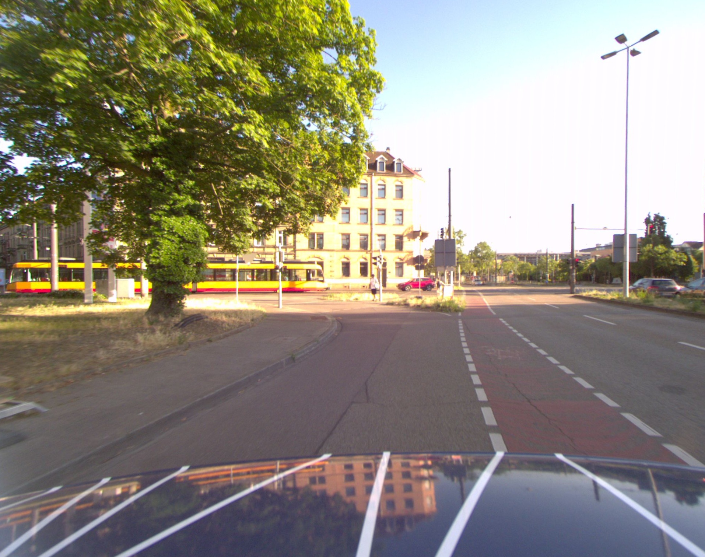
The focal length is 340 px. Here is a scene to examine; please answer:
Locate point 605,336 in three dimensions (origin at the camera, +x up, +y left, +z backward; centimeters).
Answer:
(-160, -700, -849)

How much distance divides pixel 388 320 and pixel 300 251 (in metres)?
30.7

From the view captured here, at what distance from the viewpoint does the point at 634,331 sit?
29.7 feet

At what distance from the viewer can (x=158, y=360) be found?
258 inches

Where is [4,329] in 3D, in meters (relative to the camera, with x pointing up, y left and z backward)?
(-1.31, 8.66, -9.45)

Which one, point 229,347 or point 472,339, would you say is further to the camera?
point 472,339

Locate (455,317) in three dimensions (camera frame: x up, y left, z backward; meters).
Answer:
(-1.68, -4.50, -13.94)

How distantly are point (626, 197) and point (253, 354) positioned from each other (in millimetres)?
20955

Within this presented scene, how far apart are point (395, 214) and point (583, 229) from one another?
22413 mm

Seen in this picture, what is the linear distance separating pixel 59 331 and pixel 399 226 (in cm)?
3962

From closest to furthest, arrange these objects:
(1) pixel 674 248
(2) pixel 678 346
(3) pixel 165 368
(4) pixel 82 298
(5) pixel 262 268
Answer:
1. (3) pixel 165 368
2. (2) pixel 678 346
3. (4) pixel 82 298
4. (5) pixel 262 268
5. (1) pixel 674 248

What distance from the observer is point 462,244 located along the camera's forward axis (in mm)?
56648

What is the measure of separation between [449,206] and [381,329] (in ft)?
61.7

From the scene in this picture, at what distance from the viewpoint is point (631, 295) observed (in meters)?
18.4

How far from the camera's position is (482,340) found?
8.78 m

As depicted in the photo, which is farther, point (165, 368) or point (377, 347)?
point (377, 347)

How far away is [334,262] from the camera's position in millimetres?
43491

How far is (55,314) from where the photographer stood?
13.3 m

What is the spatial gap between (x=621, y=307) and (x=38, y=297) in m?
31.8

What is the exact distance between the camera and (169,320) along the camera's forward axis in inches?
369

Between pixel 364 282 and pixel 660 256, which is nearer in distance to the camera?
pixel 364 282

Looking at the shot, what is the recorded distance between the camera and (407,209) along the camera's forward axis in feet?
145

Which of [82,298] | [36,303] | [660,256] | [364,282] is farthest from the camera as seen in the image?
[660,256]
